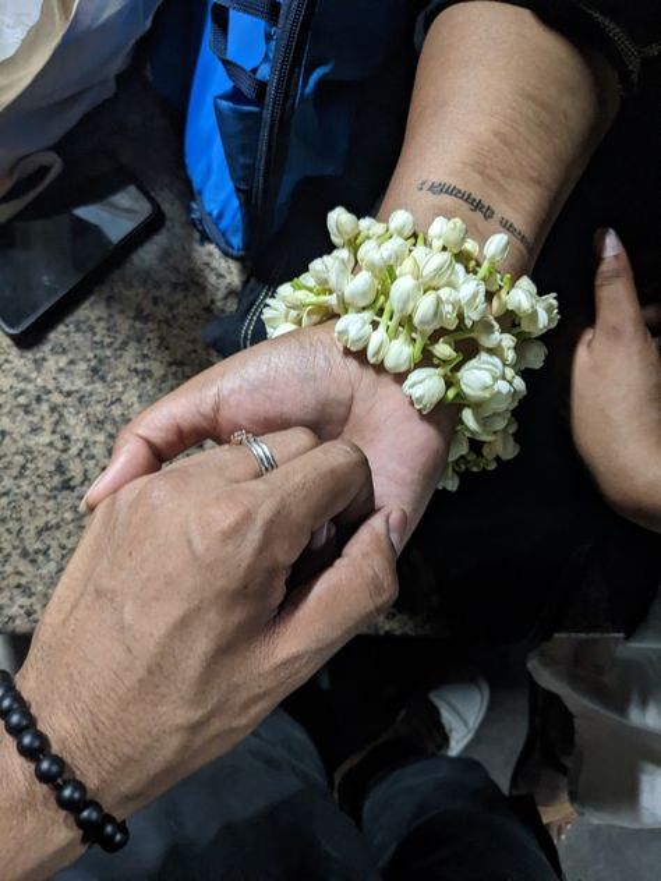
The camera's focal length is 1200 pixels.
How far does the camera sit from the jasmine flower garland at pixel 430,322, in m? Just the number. 0.408
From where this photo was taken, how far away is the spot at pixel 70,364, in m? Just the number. 0.589
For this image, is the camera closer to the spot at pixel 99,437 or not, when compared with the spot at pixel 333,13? Nope.
